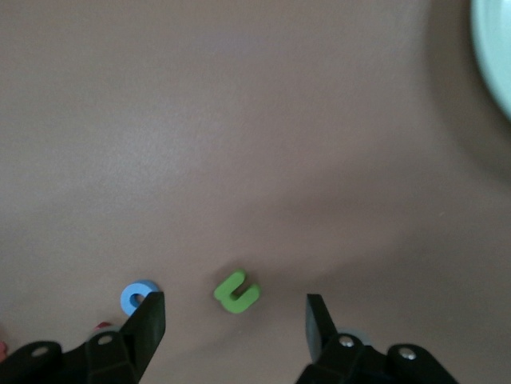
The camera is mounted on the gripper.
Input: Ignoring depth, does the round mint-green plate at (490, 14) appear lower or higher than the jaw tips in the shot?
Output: higher
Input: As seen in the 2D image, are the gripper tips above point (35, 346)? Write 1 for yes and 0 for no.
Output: 1
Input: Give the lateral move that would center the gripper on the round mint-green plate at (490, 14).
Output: right: 144 millimeters
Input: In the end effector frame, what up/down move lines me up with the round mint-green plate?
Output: up: 160 millimeters
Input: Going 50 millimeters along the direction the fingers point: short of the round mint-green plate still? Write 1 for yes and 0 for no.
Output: 0
